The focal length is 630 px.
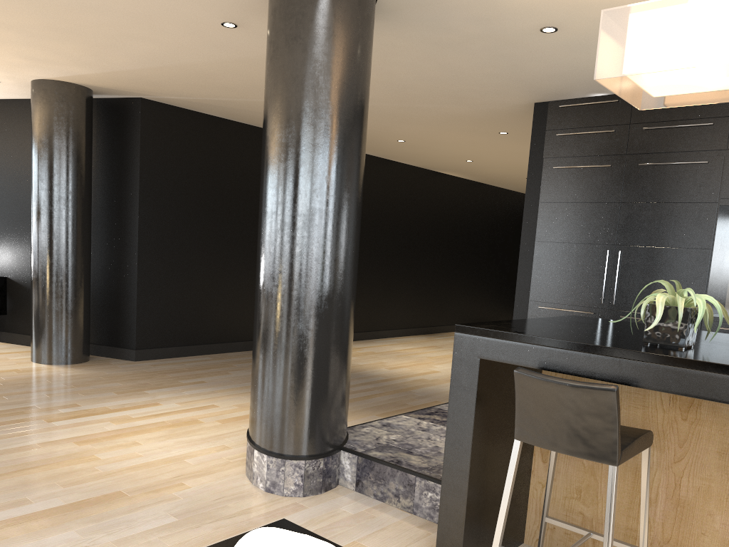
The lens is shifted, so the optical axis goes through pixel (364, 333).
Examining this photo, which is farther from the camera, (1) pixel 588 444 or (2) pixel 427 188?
(2) pixel 427 188

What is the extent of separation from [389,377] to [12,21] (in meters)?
4.50

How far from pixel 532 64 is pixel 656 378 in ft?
10.6

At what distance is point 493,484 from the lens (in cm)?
269

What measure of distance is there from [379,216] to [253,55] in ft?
16.0

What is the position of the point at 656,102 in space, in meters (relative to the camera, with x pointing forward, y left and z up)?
(2.77, -1.28, 1.02)

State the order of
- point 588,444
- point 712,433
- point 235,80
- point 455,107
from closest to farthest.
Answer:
point 588,444, point 712,433, point 235,80, point 455,107

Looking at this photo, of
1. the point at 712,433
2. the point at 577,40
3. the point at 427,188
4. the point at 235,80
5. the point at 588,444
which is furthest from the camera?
the point at 427,188

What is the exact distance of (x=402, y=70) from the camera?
4.86m

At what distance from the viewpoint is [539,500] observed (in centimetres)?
295

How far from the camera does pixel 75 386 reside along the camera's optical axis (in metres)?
5.48

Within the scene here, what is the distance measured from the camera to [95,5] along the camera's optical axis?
392 centimetres

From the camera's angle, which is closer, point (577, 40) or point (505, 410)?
point (505, 410)

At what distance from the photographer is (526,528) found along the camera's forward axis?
300 cm

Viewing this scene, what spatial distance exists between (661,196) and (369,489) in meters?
3.31

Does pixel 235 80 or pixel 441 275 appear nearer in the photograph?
pixel 235 80

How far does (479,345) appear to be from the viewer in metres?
2.45

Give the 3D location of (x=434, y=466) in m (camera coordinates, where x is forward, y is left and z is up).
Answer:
(3.36, -0.38, -0.71)

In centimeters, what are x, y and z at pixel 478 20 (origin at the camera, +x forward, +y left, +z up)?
(373, -68, 186)

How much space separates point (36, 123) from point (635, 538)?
615 cm

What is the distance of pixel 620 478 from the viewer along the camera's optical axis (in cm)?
270

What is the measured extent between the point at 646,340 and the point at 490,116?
4486 millimetres

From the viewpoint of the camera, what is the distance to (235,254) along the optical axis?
298 inches
